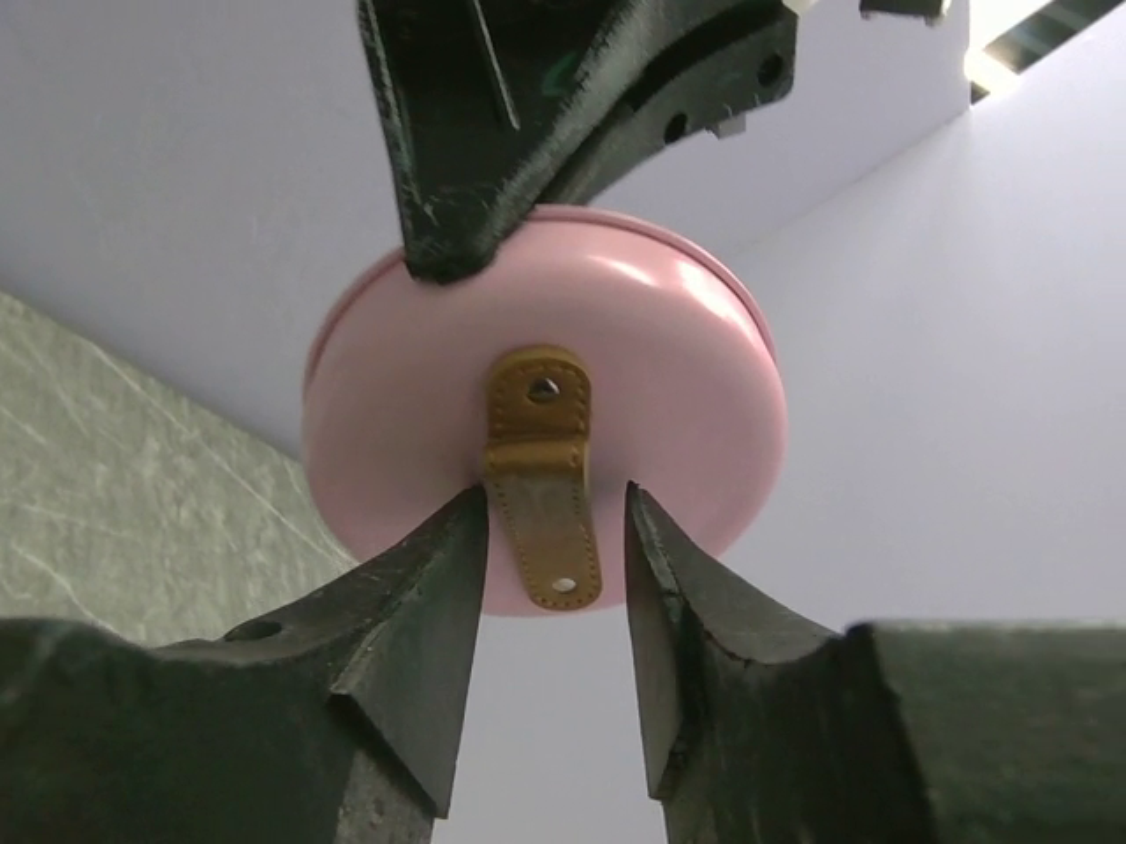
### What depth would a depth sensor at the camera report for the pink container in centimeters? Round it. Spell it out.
Thirteen centimetres.

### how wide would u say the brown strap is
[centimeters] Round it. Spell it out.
Two centimetres.

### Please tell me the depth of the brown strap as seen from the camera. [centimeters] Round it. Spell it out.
Thirteen centimetres.

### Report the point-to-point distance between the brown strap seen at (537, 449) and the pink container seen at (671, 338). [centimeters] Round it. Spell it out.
Three centimetres.

